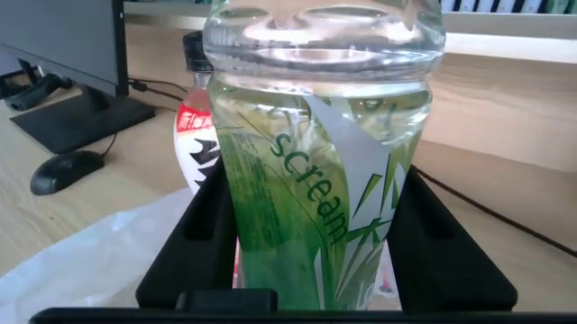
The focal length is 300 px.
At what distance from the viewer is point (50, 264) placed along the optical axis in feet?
0.82

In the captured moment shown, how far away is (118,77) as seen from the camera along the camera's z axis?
365mm

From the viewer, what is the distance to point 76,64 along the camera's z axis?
0.41m

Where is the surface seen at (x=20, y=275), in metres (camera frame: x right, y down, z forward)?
(-0.222, 0.093, 0.243)

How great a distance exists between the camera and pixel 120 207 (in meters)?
0.35

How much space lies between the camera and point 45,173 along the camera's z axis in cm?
38.7

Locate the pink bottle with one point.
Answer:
[195,135]

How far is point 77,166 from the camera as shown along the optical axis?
0.41 m

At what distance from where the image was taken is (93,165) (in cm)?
42.1

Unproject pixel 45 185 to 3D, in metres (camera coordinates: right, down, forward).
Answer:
(-0.317, 0.029, 0.381)

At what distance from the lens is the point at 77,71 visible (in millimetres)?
419
